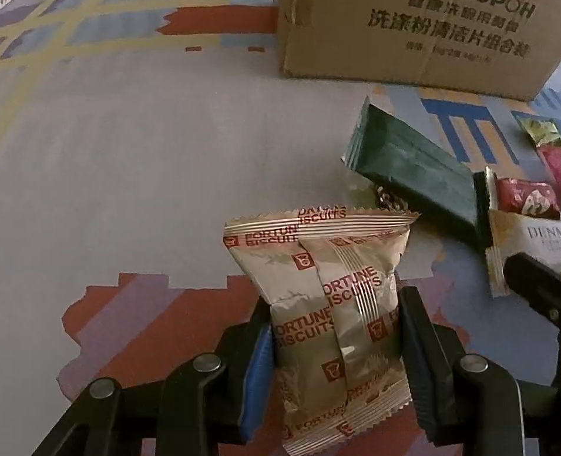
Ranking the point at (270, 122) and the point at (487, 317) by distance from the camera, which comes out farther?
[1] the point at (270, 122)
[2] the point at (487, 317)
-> [1] the point at (270, 122)
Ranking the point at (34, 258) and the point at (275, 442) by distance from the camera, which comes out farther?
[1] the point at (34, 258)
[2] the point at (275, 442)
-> [1] the point at (34, 258)
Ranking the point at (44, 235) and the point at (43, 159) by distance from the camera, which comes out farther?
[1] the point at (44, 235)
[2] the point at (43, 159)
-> [2] the point at (43, 159)
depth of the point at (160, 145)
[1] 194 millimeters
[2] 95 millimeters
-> [1] 194 millimeters
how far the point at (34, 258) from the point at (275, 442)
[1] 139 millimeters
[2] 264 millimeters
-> [1] 139 millimeters
